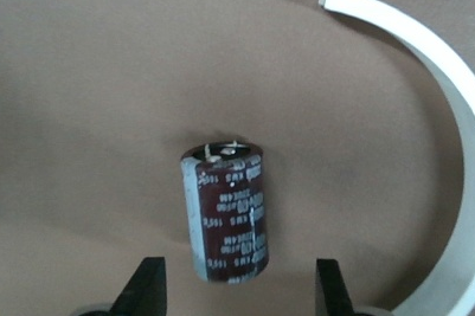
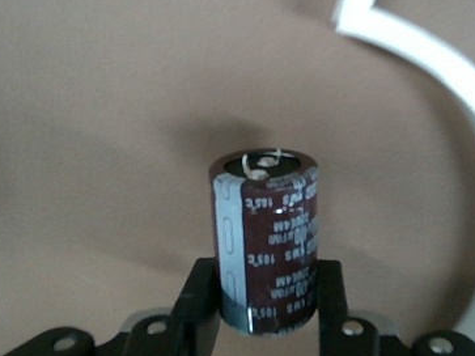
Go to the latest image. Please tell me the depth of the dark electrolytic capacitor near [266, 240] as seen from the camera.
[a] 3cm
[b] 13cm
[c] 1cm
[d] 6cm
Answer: b
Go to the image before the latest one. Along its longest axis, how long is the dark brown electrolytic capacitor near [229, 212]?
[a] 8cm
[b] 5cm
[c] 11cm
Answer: b
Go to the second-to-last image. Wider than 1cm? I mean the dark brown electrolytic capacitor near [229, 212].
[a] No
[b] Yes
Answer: b
